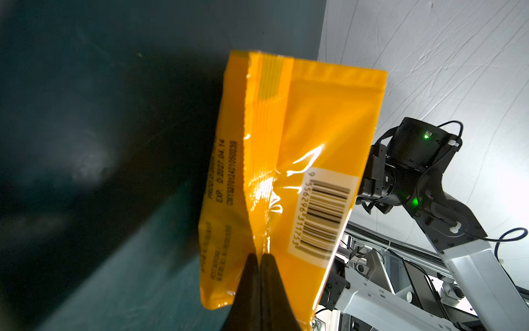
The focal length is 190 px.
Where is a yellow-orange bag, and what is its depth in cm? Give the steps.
Location: (298, 115)
Edge pixels: (209, 171), (352, 202)
Size in the image = sqrt((352 - 209)^2 + (202 - 171)^2) = 146 px
True size: about 6.5 cm
Distance = focal length * true size / size in the image = 190 * 6.5 / 146 = 8.5 cm
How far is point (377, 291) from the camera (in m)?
0.353
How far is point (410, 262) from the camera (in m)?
0.660
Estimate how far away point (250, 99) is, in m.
0.066
